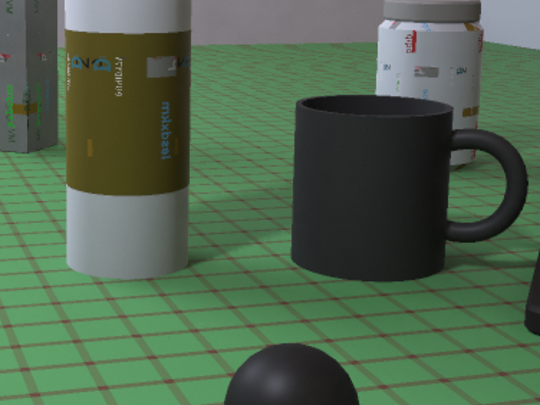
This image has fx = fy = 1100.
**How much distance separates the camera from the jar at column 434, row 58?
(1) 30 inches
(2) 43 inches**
(1) 30 inches

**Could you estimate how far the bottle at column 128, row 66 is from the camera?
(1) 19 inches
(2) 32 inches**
(1) 19 inches

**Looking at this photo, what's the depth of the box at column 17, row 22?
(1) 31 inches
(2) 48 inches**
(1) 31 inches

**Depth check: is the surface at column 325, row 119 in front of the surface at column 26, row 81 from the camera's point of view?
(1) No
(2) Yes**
(2) Yes

